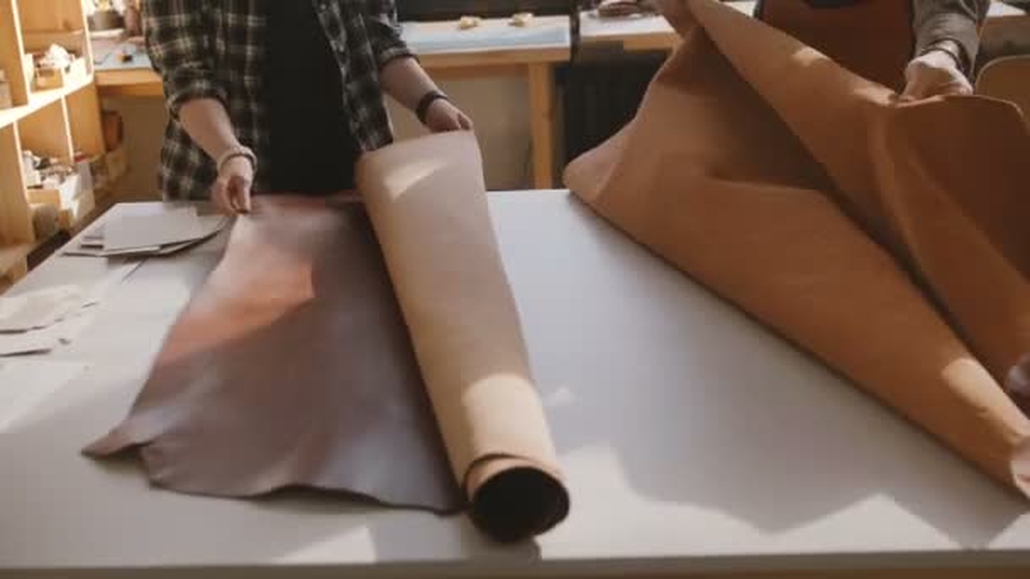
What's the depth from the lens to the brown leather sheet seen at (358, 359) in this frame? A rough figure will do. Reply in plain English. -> 3.0 meters, roughly.
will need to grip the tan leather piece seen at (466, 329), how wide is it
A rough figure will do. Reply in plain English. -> That'd be about 0.2 meters.
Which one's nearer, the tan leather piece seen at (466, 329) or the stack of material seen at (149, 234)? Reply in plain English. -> The tan leather piece is closest.
